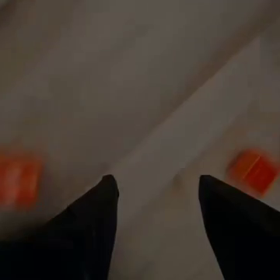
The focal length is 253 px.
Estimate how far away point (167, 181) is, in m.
0.228
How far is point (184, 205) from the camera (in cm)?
23.7
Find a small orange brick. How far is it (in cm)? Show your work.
Pixel: (253, 166)
Opposite edges: (235, 158), (270, 184)
Size in the image = √((270 - 235)² + (184 - 158)²) = 44 px
Real size ≈ 3.9 cm
Distance from the camera = focal length · real size / size in the image = 253 · 3.9 / 44 = 22.4 cm
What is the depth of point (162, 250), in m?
0.243
